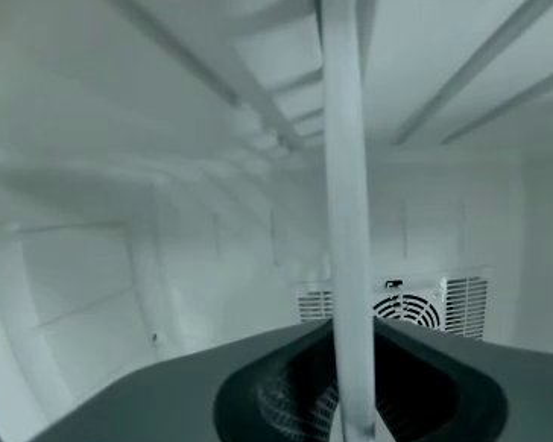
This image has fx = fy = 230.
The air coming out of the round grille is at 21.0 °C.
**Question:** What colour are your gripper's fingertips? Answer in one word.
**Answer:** Black

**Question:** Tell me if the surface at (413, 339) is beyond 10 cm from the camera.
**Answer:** Nope.

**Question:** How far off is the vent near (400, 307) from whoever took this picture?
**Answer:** 18.0 cm from the camera.

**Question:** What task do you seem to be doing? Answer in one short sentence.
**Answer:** I seem to be handling a pale, flat piece inside a white compartment.

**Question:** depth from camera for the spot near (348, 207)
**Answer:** Maybe 5.8 cm.

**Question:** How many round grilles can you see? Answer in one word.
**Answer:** One

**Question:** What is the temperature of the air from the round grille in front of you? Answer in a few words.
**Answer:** 21.0 °C

